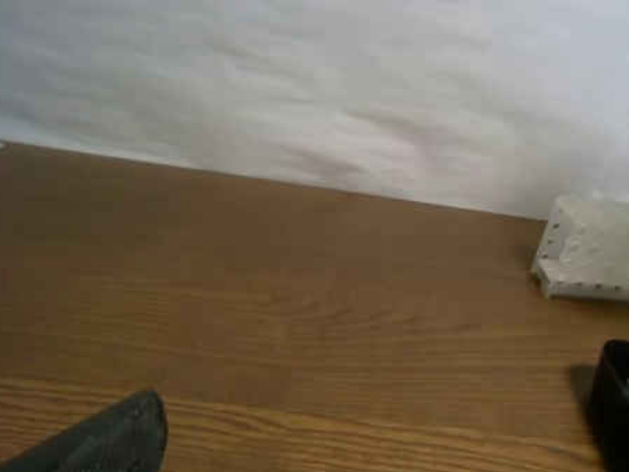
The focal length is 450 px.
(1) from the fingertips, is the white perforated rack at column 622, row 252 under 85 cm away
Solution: Yes.
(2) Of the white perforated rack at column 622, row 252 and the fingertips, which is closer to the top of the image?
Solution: The white perforated rack at column 622, row 252.
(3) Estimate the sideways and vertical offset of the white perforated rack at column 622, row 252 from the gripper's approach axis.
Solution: 22.2 cm to the right / 13.0 cm down.
